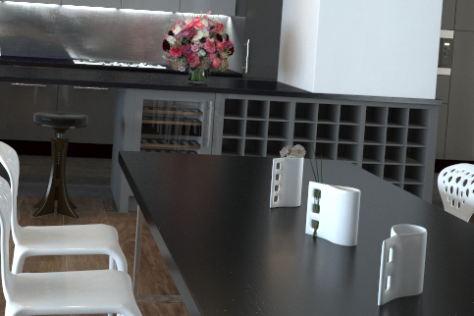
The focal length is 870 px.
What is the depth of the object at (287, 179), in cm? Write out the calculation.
Edges: (290, 145), (284, 207)
Actual size ≈ 23.7 cm
Apparent size = √((290 − 284)² + (207 − 145)²) = 62 px
Distance = focal length × actual size / apparent size = 870 × 23.7 / 62 = 332.6 cm
